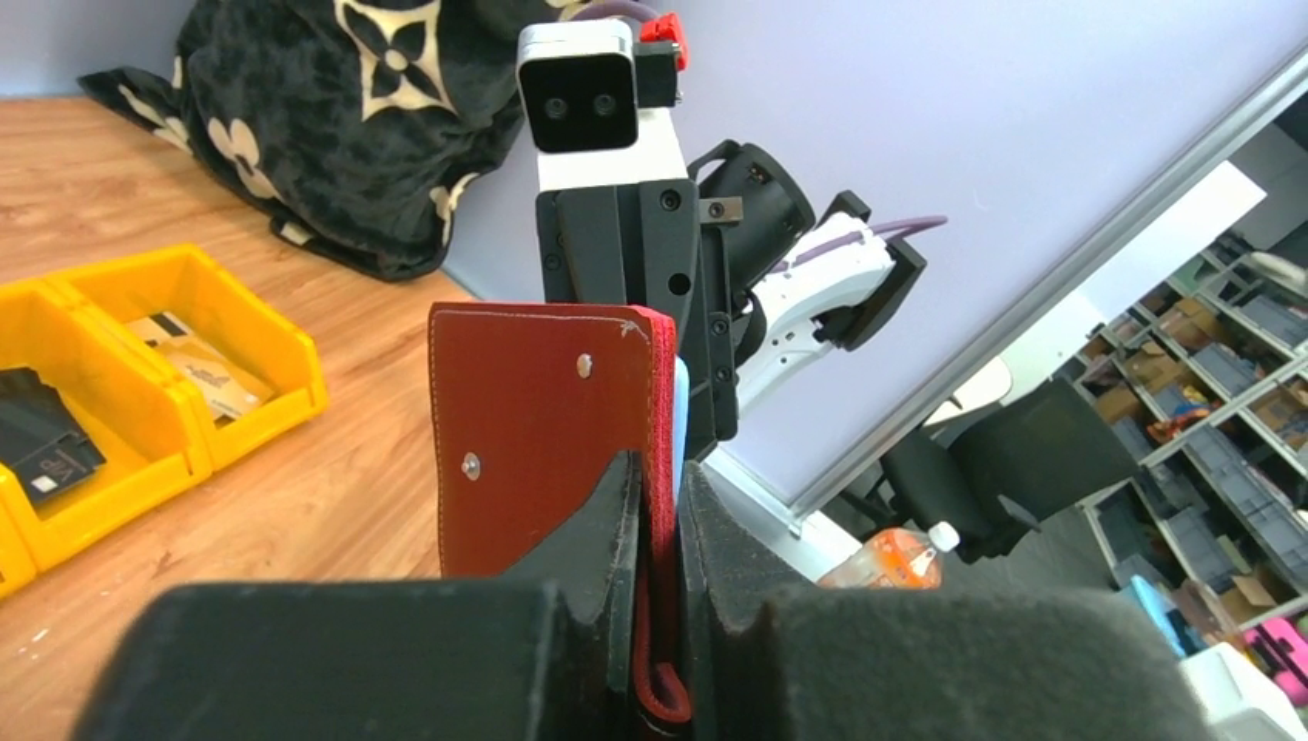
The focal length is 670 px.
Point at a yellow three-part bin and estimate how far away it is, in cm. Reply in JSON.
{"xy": [138, 408], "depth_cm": 48.5}
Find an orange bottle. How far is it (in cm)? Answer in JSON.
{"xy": [896, 559], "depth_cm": 78.6}
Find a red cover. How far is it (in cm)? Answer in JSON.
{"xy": [551, 371], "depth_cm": 13.5}
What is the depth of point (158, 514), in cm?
48.9
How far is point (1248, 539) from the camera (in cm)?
379.3
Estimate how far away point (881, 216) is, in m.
0.800
